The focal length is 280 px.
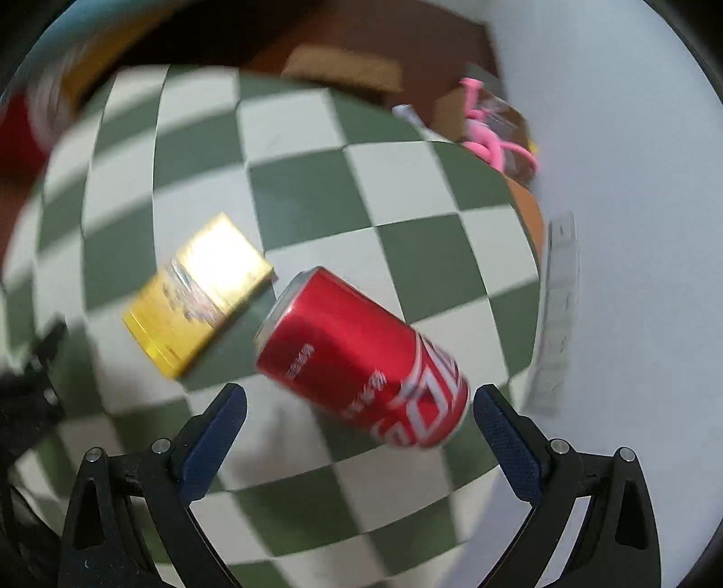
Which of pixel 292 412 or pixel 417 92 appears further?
pixel 417 92

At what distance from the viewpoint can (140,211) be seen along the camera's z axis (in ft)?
0.546

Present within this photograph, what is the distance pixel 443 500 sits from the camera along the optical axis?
7.76 inches

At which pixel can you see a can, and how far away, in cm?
(362, 358), 13.4 cm

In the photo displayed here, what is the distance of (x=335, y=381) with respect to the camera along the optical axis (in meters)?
0.132

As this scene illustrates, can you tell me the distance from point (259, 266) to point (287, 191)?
0.065 meters

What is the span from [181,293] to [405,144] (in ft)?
0.730

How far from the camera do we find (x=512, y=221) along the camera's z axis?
244 mm

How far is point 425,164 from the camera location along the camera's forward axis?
22.7 centimetres

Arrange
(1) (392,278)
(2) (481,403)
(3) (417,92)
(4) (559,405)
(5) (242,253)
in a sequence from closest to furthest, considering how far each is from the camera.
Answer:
1. (2) (481,403)
2. (5) (242,253)
3. (1) (392,278)
4. (4) (559,405)
5. (3) (417,92)

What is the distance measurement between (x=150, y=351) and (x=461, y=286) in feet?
0.789

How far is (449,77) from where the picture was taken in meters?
0.858

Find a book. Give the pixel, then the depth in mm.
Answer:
(199, 294), 163 mm

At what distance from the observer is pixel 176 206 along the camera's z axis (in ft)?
0.574

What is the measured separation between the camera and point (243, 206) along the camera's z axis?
0.188 m

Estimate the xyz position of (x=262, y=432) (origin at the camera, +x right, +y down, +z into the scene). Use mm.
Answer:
(-68, 88, 174)

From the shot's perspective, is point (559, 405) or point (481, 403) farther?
point (559, 405)

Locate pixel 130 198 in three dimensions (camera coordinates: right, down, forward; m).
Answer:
(-0.194, -0.091, 0.164)

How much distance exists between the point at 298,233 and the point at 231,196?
0.206ft
